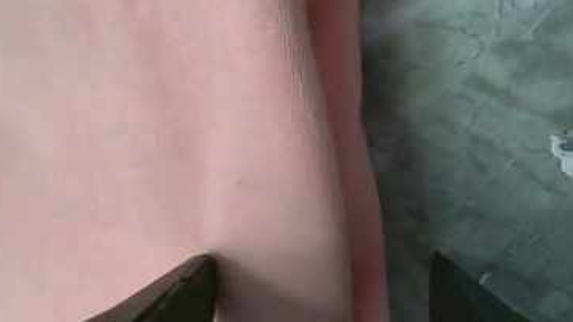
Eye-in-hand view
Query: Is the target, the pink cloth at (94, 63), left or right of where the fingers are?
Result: left
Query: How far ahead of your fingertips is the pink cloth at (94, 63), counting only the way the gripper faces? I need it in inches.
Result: 1.3
